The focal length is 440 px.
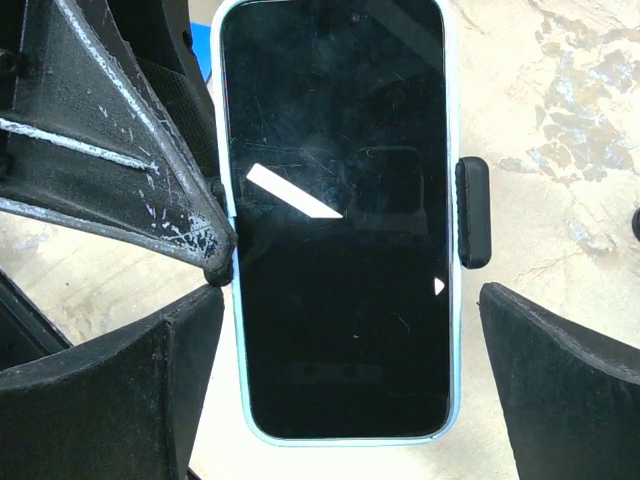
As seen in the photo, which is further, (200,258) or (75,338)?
(75,338)

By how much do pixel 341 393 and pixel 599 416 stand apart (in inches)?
3.42

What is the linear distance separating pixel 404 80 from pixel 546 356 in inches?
3.43

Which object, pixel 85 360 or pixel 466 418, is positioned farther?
pixel 466 418

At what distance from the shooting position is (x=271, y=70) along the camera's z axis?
0.133 meters

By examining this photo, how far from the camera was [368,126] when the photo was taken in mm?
134

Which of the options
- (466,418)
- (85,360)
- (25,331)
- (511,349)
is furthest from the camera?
(25,331)

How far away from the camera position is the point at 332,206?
13.7 cm

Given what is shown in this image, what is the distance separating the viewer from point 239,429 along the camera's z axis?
0.358 metres

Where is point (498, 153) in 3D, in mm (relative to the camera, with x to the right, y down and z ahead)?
(159, -77, 376)

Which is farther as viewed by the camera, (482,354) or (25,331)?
(25,331)

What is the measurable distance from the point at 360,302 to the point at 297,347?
0.086ft

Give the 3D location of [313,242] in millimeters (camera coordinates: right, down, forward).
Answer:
(-2, 1, 138)

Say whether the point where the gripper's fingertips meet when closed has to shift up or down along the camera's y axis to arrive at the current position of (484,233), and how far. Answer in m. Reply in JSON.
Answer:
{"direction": "up", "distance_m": 0.020}

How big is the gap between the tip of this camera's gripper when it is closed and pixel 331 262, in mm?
16

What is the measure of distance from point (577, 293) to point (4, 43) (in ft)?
1.242

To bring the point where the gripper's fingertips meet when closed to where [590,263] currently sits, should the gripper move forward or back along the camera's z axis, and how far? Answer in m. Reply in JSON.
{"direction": "forward", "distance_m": 0.193}

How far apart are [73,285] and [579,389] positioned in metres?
0.430

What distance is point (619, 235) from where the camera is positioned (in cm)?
34.3

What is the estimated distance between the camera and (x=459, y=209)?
0.438ft

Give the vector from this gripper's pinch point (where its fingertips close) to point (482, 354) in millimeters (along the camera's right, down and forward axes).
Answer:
(121, 75, 191)

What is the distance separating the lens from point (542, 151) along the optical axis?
370 millimetres

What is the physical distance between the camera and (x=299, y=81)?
0.133 metres

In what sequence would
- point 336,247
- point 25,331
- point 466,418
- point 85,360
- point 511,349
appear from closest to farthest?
point 85,360 < point 511,349 < point 336,247 < point 466,418 < point 25,331

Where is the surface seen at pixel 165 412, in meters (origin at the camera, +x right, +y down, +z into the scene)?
(-0.037, 0.041, 0.106)

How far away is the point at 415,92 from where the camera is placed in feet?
0.429

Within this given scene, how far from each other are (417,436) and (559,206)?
11.36 inches
